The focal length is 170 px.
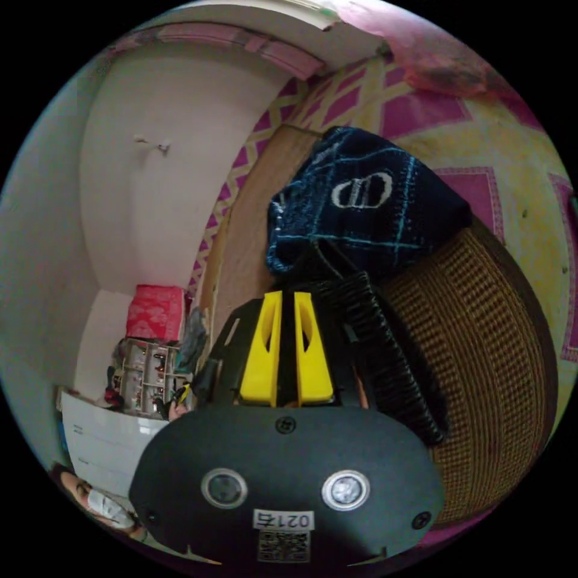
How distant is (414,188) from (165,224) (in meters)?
2.45

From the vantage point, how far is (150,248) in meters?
1.90

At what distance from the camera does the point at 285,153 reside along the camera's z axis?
2.183 feet

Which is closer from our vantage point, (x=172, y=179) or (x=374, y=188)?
(x=374, y=188)

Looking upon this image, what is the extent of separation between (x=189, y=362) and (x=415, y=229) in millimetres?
1195

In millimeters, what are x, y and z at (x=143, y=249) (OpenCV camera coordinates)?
(-2131, -645, 1870)

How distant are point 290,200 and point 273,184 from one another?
18.96 inches

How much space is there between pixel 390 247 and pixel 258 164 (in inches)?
58.68

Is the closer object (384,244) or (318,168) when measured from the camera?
(384,244)

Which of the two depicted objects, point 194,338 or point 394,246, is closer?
point 394,246

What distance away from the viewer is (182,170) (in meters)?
1.26

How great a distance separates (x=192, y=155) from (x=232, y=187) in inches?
22.20

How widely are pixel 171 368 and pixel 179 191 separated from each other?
107.48 inches

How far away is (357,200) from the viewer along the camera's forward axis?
0.18 metres

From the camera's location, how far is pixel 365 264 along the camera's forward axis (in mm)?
181

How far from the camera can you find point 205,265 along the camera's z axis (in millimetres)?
2277

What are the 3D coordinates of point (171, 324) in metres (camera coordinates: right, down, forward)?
(-1.986, 0.498, 2.420)

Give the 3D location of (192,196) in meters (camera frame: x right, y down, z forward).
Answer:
(-1.105, -1.092, 1.543)

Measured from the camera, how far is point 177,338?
7.842ft

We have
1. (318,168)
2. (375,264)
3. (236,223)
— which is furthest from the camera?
(236,223)

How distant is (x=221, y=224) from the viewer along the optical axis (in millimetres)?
1857

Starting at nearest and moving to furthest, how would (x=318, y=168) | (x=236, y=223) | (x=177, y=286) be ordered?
(x=318, y=168) < (x=236, y=223) < (x=177, y=286)

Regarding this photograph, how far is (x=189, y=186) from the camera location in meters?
1.44
